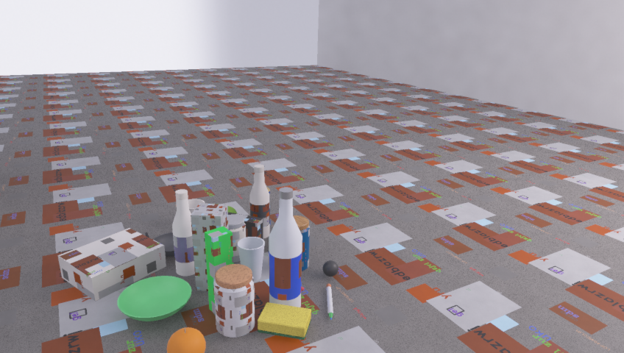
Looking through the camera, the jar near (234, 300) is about 92.2 centimeters away.
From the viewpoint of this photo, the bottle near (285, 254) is 98.4 centimeters away.
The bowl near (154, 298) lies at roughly 107.9 centimeters from the camera.
